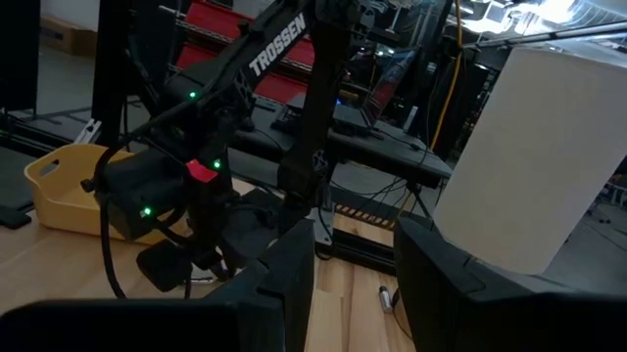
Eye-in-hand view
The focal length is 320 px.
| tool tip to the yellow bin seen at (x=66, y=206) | 44.5 centimeters |
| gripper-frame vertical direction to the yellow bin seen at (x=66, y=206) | down |
